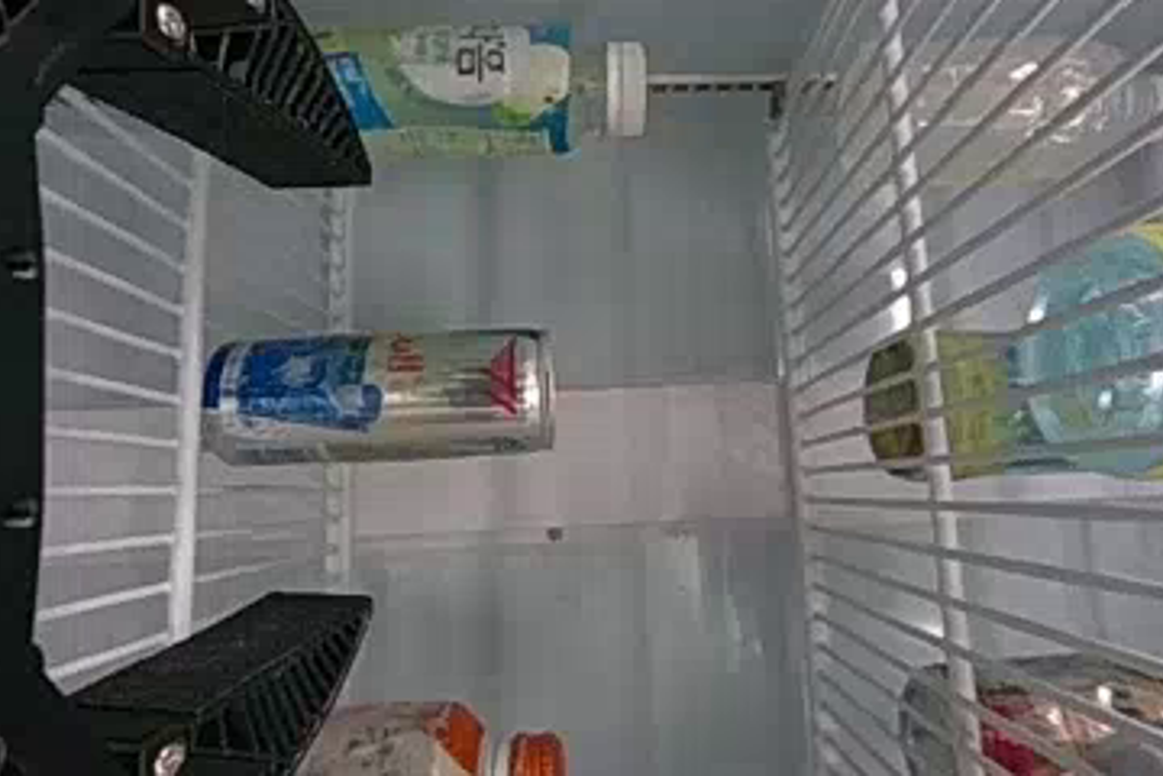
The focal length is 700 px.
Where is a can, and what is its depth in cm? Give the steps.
Pixel: (340, 396)
Endpoints: (203, 403), (552, 390)
Size in pixels = √((552 − 203)² + (403 − 390)²) = 349 px
Physical size ≈ 13.1 cm
Distance from the camera = focal length × physical size ÷ size in pixels = 700 × 13.1 ÷ 349 = 26.3 cm
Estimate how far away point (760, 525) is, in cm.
43.9
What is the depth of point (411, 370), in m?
0.269
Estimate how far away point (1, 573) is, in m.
0.073
